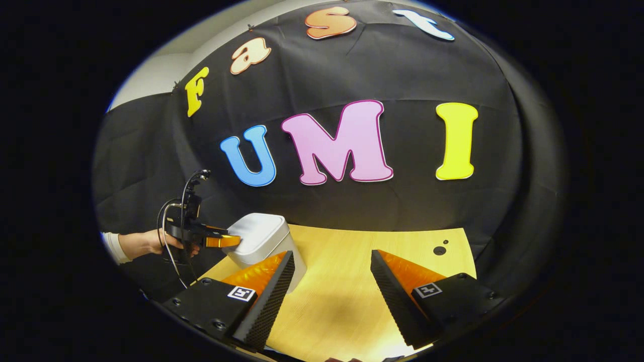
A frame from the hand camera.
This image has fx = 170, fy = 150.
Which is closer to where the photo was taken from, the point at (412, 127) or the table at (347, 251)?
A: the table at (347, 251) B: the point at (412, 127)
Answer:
B
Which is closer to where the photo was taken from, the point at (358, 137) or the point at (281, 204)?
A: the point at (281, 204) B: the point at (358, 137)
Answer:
B
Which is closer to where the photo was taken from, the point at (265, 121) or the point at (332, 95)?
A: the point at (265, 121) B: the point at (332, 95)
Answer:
B
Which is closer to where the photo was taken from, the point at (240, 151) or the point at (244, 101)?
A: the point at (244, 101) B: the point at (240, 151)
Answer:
A
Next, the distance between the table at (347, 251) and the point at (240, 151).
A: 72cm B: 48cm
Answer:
A
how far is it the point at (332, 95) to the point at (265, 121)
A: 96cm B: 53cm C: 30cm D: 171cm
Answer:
C
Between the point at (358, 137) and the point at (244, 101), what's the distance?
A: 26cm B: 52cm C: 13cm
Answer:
B
